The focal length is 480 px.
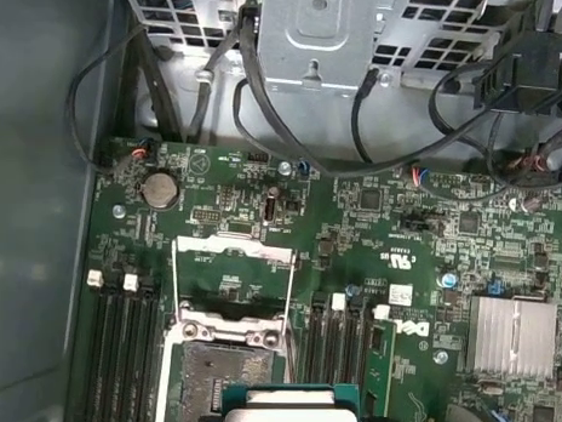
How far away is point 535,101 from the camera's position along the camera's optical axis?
0.755ft

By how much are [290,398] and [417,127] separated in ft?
0.674

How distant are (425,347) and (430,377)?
0.017 m

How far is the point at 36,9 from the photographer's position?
208mm

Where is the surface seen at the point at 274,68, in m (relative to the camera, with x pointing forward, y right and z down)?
(0.208, -0.003, -0.060)

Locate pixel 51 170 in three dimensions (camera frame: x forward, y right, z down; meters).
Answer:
(0.233, -0.113, -0.020)

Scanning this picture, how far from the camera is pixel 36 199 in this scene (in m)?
0.222

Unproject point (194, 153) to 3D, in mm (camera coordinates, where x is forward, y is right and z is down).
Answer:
(286, -51, -34)

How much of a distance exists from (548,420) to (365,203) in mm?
161

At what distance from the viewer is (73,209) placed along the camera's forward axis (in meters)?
0.262

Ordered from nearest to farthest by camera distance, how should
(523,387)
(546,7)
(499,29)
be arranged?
(546,7)
(499,29)
(523,387)

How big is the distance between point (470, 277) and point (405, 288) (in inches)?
1.51

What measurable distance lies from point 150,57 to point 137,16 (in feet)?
0.097

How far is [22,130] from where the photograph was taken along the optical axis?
205 millimetres

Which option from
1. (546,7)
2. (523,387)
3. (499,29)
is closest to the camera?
(546,7)

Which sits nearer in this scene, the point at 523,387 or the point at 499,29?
the point at 499,29

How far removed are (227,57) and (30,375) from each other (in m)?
0.210

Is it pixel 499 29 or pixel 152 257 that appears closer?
pixel 499 29

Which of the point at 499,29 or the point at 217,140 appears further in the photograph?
the point at 217,140

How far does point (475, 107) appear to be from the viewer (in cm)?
24.6

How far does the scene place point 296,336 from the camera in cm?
27.2

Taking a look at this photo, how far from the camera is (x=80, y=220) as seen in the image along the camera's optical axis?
272 mm

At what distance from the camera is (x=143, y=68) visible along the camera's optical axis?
0.980 ft
